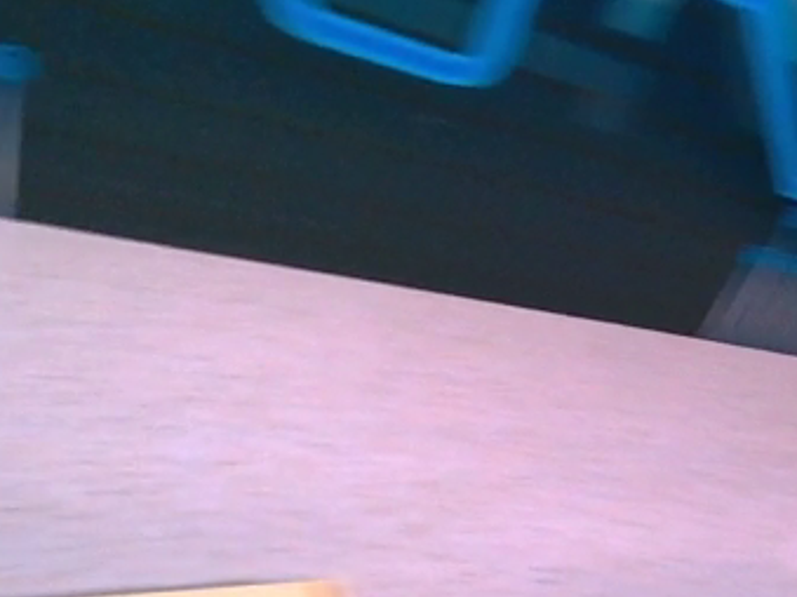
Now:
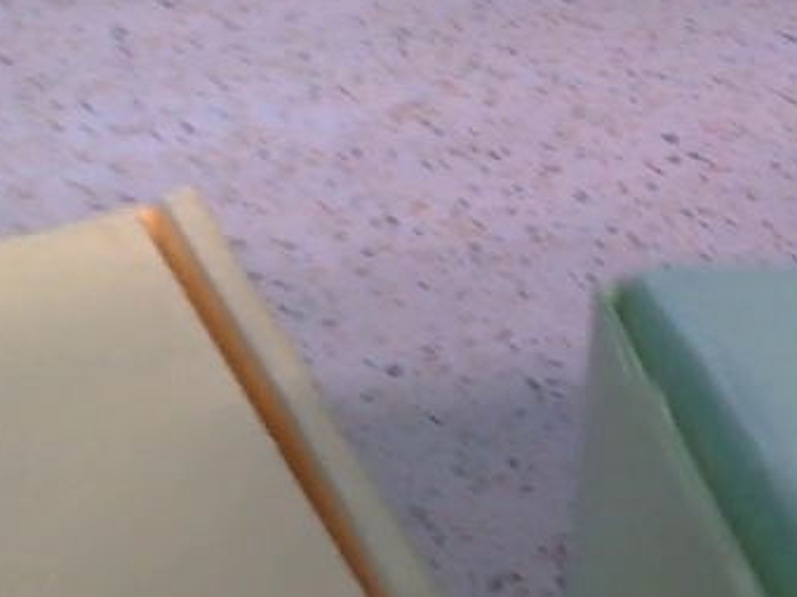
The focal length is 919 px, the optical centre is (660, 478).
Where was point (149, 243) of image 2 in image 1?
out of view
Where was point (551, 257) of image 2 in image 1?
out of view
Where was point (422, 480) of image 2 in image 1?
out of view
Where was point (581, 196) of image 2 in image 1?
[491, 593]
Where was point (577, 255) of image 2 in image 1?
out of view
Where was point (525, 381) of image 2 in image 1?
out of view
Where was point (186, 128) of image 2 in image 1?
[313, 516]
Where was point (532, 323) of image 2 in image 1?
out of view
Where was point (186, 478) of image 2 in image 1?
out of view
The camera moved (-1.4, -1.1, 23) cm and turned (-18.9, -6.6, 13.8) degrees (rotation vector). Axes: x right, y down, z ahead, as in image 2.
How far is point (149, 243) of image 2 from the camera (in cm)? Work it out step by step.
Match in image 1: out of view, so can't triangulate
Estimated depth ≈ 13.4 cm
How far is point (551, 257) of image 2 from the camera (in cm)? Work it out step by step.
Match in image 1: out of view, so can't triangulate
Estimated depth ≈ 21.0 cm
